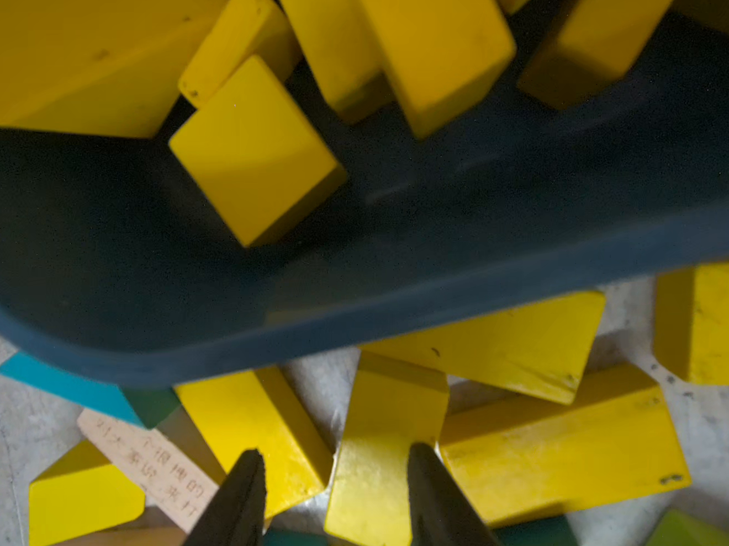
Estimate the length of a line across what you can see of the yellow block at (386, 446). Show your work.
Actual size ~ 5.2 cm
Endpoints: (360, 544), (409, 363)
Apparent size = sqrt((409 - 360)**2 + (544 - 363)**2) = 188 px
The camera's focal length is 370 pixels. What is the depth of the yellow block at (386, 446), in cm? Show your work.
Depth = focal length * actual size / apparent size = 370 * 5.2 / 188 = 10.2 cm
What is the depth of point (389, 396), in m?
0.10
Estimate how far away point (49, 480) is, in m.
0.13
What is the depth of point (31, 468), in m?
0.16
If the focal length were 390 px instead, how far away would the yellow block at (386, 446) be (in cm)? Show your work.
Depth = focal length * actual size / apparent size = 390 * 5.2 / 188 = 10.8 cm
